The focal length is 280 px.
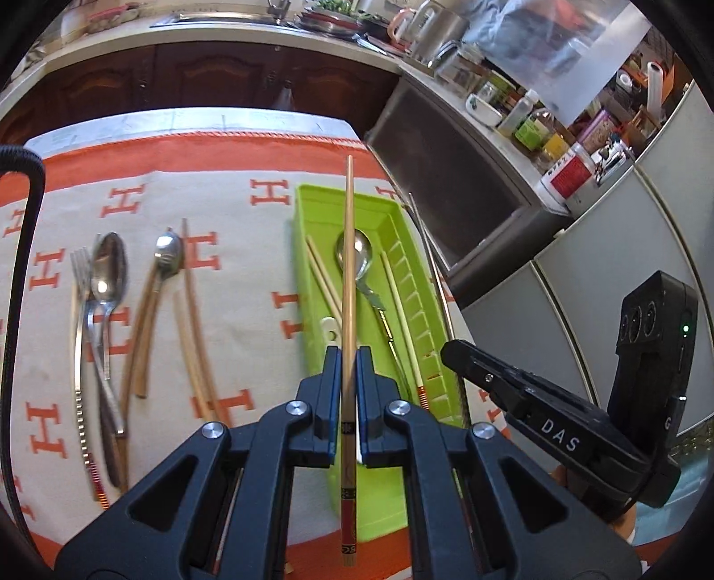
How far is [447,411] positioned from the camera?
208 mm

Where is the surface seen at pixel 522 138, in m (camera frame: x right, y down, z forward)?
(0.511, -0.420, 0.615)

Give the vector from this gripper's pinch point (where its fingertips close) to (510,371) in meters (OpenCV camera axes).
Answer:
(0.093, 0.019, 0.002)

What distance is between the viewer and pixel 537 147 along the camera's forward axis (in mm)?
605

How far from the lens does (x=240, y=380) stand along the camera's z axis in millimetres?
186

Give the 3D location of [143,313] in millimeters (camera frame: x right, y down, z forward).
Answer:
(-166, 28, 172)

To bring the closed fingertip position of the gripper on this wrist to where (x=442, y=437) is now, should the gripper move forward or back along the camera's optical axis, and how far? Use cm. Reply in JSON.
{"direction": "back", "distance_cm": 6.5}

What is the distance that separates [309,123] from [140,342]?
0.430 meters

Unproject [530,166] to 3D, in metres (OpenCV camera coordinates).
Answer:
(0.499, -0.313, 0.590)

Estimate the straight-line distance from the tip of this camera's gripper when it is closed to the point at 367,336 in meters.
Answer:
0.118

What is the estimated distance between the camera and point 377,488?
172 millimetres

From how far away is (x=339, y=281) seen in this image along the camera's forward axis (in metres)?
0.265

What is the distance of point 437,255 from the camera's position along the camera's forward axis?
713 millimetres

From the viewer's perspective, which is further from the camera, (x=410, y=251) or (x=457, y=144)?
(x=457, y=144)

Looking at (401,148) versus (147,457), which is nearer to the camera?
(147,457)

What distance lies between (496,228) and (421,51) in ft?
2.384

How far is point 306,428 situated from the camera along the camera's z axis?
0.244 ft

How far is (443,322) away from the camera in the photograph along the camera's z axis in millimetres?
232

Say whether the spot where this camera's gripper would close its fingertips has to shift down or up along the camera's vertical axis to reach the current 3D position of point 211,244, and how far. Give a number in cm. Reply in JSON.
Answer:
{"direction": "up", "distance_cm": 6.8}

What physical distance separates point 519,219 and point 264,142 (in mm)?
529

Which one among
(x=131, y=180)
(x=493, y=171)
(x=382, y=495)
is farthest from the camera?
(x=493, y=171)

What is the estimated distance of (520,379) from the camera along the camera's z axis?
121 mm

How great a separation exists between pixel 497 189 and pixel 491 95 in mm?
394

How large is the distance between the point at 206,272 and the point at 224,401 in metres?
0.111

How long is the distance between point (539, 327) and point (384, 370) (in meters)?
0.479

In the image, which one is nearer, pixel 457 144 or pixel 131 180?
pixel 131 180

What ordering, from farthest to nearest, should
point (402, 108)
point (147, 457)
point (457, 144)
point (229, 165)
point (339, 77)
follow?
point (402, 108), point (339, 77), point (457, 144), point (229, 165), point (147, 457)
